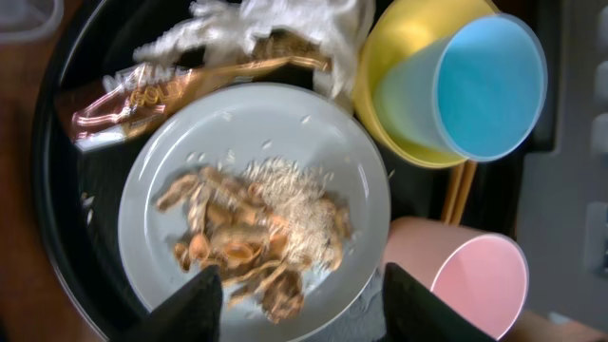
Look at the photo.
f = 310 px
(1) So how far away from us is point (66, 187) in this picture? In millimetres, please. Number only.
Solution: 188
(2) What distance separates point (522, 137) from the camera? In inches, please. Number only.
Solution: 7.1
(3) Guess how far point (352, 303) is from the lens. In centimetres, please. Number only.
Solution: 26.7
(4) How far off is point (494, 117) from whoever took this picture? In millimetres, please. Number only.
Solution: 193
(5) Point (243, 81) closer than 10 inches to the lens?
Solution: yes
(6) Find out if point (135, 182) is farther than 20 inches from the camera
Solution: no
